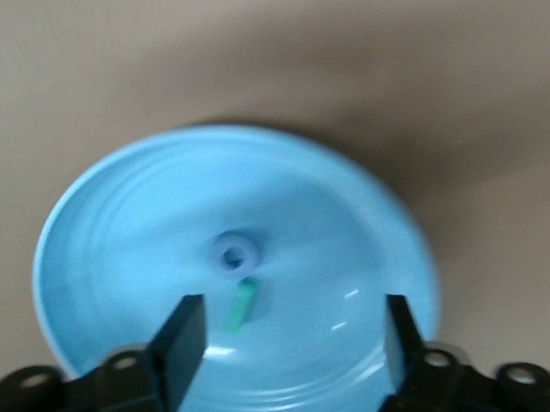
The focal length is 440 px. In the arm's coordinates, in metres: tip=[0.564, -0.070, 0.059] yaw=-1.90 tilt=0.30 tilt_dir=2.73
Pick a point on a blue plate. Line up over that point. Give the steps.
Blue plate: pixel (196, 210)
Spot straight below the gripper: (304, 225)
Error right in the image: about -0.054 m
Error up in the image: about 0.008 m
Image right, in the arm's axes = (cos(yaw), sin(yaw)) = (cos(-1.90), sin(-1.90)) = (-0.323, -0.946)
Image up, in the arm's axes = (-sin(yaw), cos(yaw)) = (0.946, -0.323)
Move = error right * image right + error up * image up = -0.054 * (-0.323, -0.946) + 0.008 * (0.946, -0.323) = (0.025, 0.048) m
Target = tip + move = (0.564, -0.070) + (0.025, 0.048) = (0.589, -0.022) m
Distance to move = sqrt(0.025^2 + 0.048^2) = 0.054 m
Lined up already (within 0.02 m)? 0.054 >= 0.02, so no
